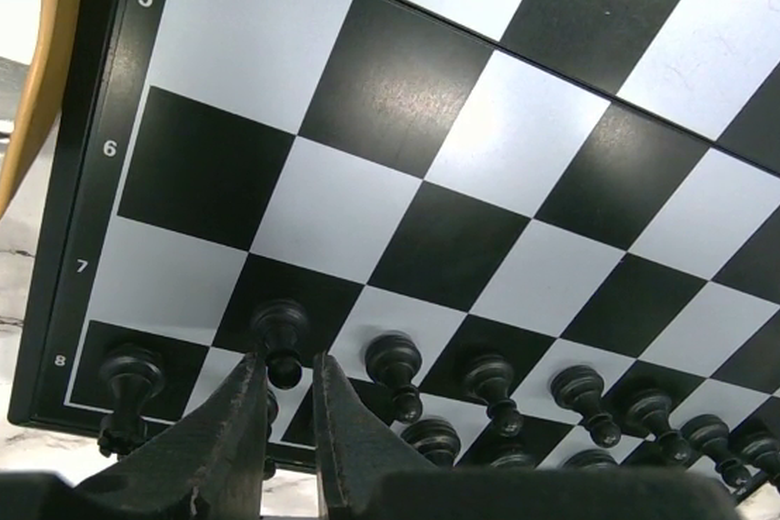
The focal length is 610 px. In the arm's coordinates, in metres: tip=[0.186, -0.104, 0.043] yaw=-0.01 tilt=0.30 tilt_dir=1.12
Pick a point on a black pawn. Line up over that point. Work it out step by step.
Black pawn: pixel (283, 327)
Where the gripper would land: (286, 339)
Gap right in the picture ≈ 0.000 m
Gap up in the picture ≈ 0.002 m
Picture right, in the arm's axes = (cos(yaw), sin(yaw)) = (cos(-0.01), sin(-0.01)) = (1.000, -0.010)
Picture up, in the arm's axes = (-sin(yaw), cos(yaw)) = (0.010, 1.000)
Move = gap right × picture right + gap up × picture up = 0.000 × (1.000, -0.010) + 0.002 × (0.010, 1.000) = (0.000, 0.002) m
New position = tip + move = (0.186, -0.104) + (0.000, 0.002) = (0.186, -0.102) m
Length of the move = √(0.000² + 0.002²) = 0.002 m
Already lined up (within 0.02 m)? 0.002 < 0.02, so yes
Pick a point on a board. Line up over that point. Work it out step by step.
Board: pixel (504, 143)
Where the gripper would land: (286, 339)
Gap right in the picture ≈ 0.051 m
Gap up in the picture ≈ 0.050 m
Picture right, in the arm's axes = (cos(yaw), sin(yaw)) = (cos(-0.01), sin(-0.01)) = (1.000, -0.010)
Picture up, in the arm's axes = (-sin(yaw), cos(yaw)) = (0.010, 1.000)
Move = gap right × picture right + gap up × picture up = 0.051 × (1.000, -0.010) + 0.050 × (0.010, 1.000) = (0.051, 0.049) m
New position = tip + move = (0.186, -0.104) + (0.051, 0.049) = (0.237, -0.055) m
Length of the move = √(0.051² + 0.049²) = 0.071 m
Already lined up (within 0.02 m)? 0.071 ≥ 0.02, so no
